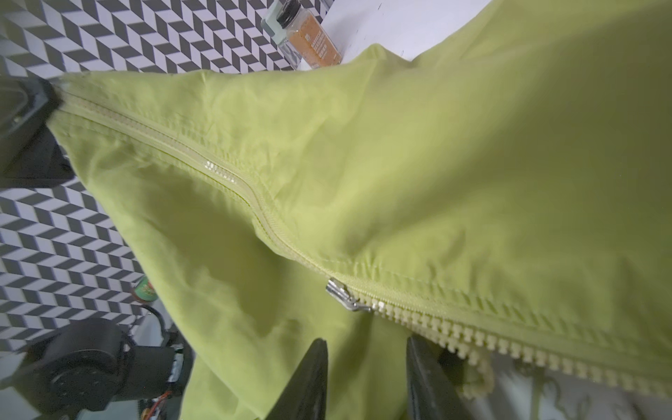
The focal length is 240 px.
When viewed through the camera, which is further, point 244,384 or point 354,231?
point 244,384

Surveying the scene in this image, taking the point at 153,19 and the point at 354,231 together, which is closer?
the point at 354,231

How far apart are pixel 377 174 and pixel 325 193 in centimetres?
2.9

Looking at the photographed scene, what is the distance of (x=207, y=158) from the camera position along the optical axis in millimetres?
154

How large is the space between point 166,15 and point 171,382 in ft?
1.958

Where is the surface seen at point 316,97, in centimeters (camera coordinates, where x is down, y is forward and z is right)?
(-6.2, 13.1, -2.1)

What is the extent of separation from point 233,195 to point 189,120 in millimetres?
56

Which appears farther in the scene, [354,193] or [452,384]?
[354,193]

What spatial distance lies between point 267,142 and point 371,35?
0.336 m

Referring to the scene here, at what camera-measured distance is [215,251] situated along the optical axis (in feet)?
0.461

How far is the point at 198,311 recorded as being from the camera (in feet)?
0.399

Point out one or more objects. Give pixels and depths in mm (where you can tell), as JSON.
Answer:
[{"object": "teeth", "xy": [505, 347]}, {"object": "small silver slider", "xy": [343, 295], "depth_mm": 95}, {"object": "zip", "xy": [233, 182], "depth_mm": 149}]

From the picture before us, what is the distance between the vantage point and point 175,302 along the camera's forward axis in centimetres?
12.4

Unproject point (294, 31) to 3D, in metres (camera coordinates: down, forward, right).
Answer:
(-0.265, 0.358, -0.091)

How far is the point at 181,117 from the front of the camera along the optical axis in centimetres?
15.5

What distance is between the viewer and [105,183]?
147 millimetres

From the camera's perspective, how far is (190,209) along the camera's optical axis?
152 mm

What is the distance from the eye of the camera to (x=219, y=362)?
115 millimetres
